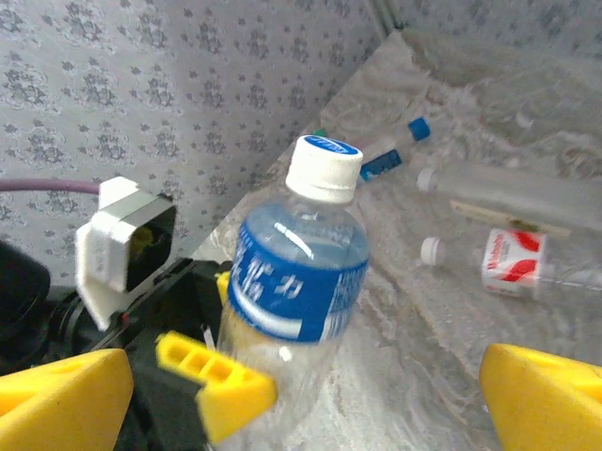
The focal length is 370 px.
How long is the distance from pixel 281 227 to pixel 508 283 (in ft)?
0.960

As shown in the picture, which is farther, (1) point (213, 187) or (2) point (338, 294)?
(1) point (213, 187)

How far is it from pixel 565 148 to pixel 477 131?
110mm

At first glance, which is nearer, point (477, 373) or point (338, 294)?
point (338, 294)

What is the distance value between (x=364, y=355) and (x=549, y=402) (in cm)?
39.9

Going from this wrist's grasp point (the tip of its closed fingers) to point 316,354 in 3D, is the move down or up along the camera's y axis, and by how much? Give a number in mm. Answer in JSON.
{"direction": "down", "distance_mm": 27}

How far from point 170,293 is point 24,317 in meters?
0.081

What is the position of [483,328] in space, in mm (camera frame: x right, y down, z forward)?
(195, 111, 394)

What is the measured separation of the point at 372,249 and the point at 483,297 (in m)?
0.153

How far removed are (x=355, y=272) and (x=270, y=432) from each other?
10.8 centimetres

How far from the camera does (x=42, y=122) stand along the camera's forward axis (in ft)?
1.678

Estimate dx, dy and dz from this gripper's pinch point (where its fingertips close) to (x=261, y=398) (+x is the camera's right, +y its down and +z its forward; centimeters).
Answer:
(-2.1, 4.9, 8.4)

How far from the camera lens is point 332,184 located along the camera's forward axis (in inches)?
6.10

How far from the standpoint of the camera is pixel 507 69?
532 millimetres

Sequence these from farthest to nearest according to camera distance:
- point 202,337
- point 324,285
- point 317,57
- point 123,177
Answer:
1. point 317,57
2. point 123,177
3. point 202,337
4. point 324,285

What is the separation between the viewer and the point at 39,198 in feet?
1.824

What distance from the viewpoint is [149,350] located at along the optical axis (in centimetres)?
18.1

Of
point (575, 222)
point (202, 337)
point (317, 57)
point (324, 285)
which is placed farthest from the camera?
point (317, 57)

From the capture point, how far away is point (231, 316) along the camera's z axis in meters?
0.183

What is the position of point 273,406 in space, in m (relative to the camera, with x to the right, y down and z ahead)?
(-0.015, 0.092, 0.186)

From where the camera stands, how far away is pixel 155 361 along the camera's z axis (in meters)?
0.176

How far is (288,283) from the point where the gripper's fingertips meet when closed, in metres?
0.064

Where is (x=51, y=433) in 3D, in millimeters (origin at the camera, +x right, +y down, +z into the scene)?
(-46, 38, 66)

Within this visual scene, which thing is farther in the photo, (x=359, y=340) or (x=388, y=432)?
(x=359, y=340)

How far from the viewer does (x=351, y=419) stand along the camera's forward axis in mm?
421

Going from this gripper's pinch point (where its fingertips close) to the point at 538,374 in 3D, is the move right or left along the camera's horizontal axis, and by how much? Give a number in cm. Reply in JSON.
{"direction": "right", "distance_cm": 4.6}

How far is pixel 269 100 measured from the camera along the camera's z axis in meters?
0.689
